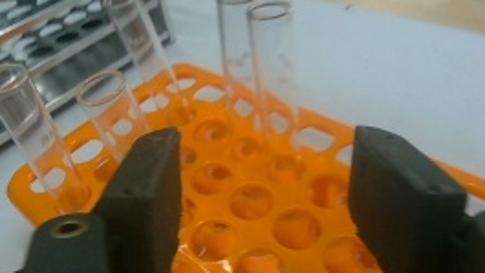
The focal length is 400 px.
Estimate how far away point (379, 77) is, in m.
0.287
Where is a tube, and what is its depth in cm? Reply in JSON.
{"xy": [8, 87], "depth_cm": 12.5}
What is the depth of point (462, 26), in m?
0.355
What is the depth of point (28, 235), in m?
0.229
